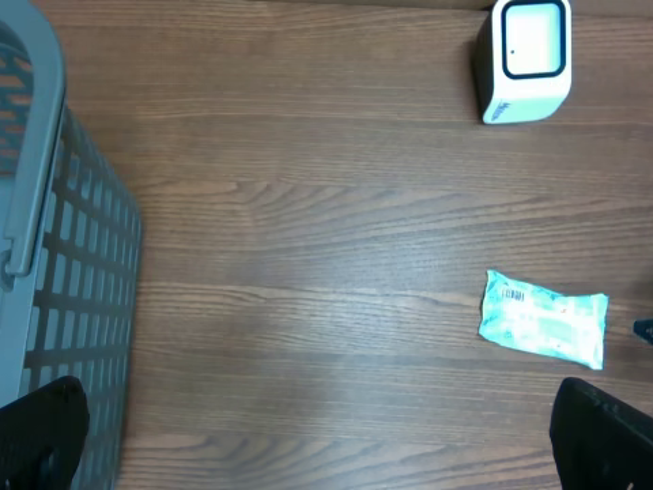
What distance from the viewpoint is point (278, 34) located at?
22.26 inches

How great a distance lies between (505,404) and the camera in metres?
0.484

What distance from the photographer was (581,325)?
50.5 cm

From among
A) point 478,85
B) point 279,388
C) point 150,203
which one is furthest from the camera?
point 478,85

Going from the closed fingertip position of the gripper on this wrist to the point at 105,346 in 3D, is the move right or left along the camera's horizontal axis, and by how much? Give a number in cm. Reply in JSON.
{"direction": "left", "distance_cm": 18.5}

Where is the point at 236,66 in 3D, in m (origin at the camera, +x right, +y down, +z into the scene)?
(-0.115, -0.226, 0.554)

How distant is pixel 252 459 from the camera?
46.0 centimetres

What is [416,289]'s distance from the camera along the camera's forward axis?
506 mm

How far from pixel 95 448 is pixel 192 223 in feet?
0.810

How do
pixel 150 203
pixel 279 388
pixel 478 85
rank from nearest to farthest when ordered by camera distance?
pixel 279 388 < pixel 150 203 < pixel 478 85

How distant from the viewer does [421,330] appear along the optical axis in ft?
1.629

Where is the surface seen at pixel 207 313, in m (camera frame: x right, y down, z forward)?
(-0.133, 0.077, 0.488)

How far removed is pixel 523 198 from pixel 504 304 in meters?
0.131

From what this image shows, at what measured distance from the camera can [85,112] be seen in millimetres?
532

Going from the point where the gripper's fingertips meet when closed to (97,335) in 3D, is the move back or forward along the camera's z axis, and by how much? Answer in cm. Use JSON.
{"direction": "forward", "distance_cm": 25.5}

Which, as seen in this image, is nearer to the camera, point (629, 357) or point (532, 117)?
point (629, 357)

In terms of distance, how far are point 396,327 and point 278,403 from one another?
154 millimetres

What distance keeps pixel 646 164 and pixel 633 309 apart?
0.183 meters

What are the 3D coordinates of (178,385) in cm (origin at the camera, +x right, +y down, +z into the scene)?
(-16.0, 15.2, 47.1)

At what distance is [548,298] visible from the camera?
510 mm

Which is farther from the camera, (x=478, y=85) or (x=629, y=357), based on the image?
(x=478, y=85)

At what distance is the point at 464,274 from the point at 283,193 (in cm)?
22.9

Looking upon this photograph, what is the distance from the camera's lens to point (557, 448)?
9.4cm

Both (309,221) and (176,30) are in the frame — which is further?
(176,30)

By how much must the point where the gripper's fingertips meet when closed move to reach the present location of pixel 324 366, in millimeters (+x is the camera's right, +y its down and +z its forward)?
(1, 99, 388)

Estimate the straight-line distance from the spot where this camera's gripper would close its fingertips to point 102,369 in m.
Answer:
0.336

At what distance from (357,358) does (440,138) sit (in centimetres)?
28.3
